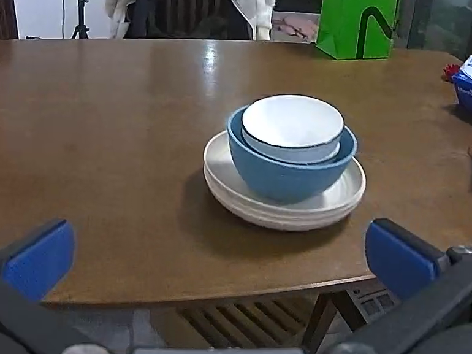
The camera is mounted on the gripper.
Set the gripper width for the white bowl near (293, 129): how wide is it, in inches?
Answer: 4.3 in
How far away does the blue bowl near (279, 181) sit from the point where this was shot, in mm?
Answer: 483 mm
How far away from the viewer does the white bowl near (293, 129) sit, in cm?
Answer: 50.7 cm
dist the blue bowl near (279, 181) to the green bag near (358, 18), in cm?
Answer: 70.9 cm
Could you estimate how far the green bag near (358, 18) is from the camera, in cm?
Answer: 106.6 cm
